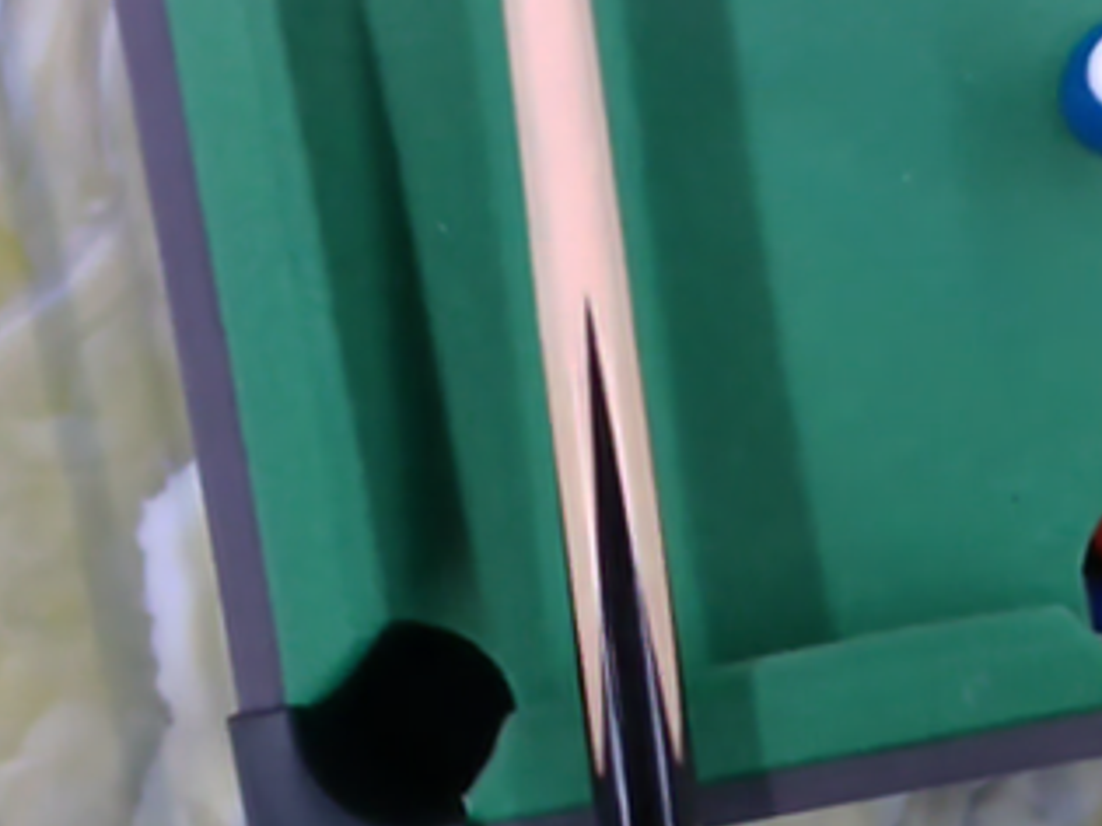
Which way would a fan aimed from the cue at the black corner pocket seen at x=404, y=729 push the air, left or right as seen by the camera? left
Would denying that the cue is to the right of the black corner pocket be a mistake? yes
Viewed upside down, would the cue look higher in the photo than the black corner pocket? no
